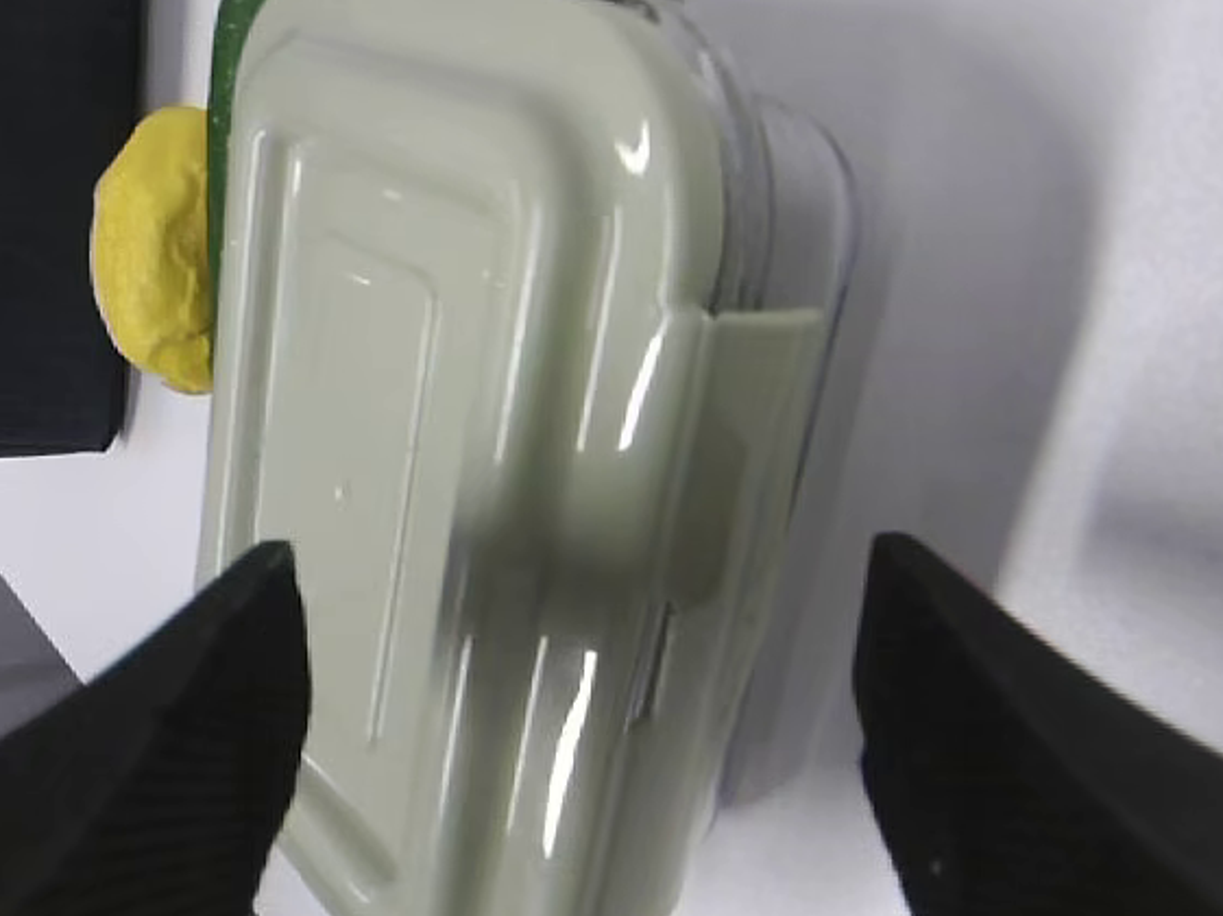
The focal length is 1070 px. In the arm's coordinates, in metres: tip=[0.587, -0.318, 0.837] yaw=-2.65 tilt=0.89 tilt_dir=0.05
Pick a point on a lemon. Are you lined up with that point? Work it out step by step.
Lemon: at (155, 273)
Spot straight below the gripper: (574, 609)
Offset right in the image ≈ -0.153 m
Offset up in the image ≈ 0.040 m
Image right, in the arm's axes = (cos(yaw), sin(yaw)) = (cos(-2.65), sin(-2.65)) = (-0.882, -0.472)
Image up, in the arm's axes = (-sin(yaw), cos(yaw)) = (0.472, -0.882)
Move = offset right × image right + offset up × image up = -0.153 × (-0.882, -0.472) + 0.040 × (0.472, -0.882) = (0.154, 0.037) m
New position = tip + move = (0.587, -0.318) + (0.154, 0.037) = (0.741, -0.281) m
Length of the move = √(0.154² + 0.037²) = 0.158 m
Lined up (within 0.02 m)? 0.158 ≥ 0.02, so no
